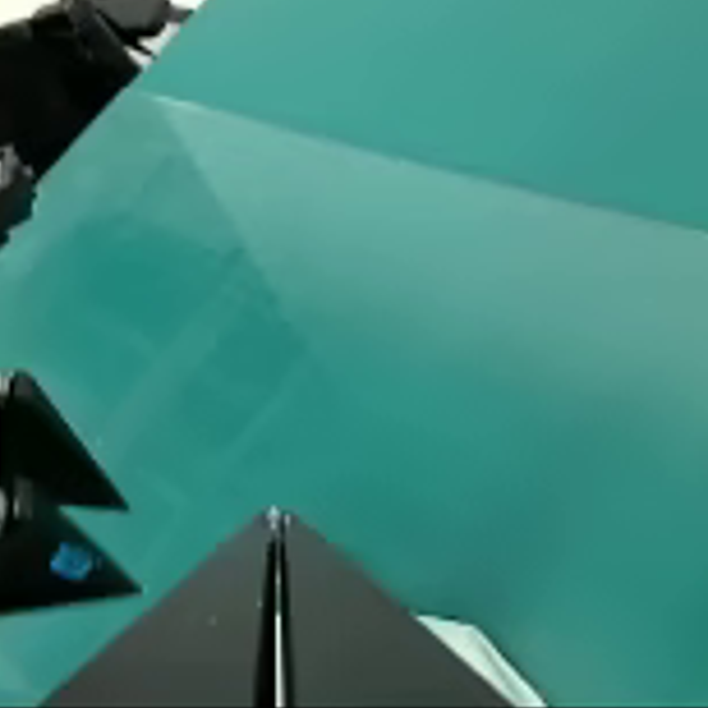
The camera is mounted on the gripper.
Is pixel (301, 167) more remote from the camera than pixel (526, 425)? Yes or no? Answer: Yes.
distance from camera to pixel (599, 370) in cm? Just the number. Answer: 62.6
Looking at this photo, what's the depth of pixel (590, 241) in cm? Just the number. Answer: 68.2
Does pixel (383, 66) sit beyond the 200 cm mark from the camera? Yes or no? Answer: No.
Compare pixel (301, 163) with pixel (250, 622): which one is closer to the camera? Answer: pixel (250, 622)
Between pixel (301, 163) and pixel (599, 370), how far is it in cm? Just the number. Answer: 30.1
